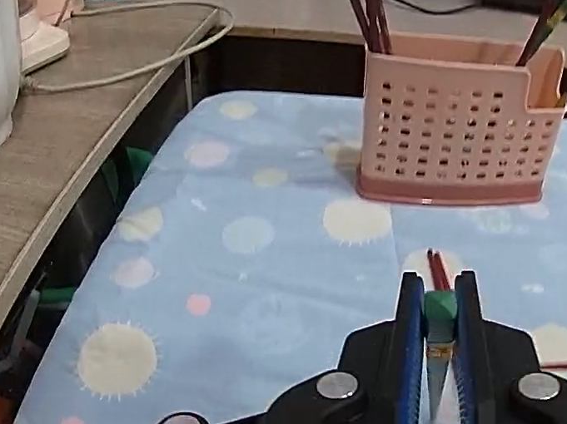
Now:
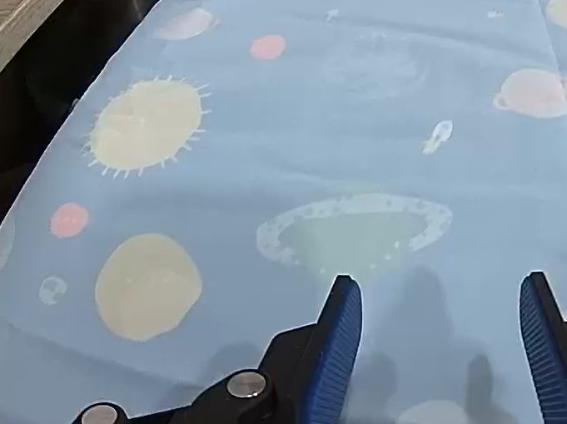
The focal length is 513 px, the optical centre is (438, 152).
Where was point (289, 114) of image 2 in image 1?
[218, 363]
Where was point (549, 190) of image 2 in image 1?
hidden
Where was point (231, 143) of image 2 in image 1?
[180, 383]
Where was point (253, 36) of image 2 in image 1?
[186, 292]
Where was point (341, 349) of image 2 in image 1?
out of view
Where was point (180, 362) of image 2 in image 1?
out of view
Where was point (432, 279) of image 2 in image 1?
out of view
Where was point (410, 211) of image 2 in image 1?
out of view
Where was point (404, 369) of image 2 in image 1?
out of view
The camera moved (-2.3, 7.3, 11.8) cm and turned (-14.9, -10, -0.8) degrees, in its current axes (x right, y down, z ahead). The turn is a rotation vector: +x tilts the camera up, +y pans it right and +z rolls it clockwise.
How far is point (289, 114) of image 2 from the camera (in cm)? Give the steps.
Match in image 1: (218, 363)
Lens distortion: too large to triangulate
Depth by eye ≈ 23.3 cm
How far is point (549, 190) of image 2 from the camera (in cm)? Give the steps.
Match in image 1: hidden, so can't triangulate
Depth by eye ≈ 21.0 cm
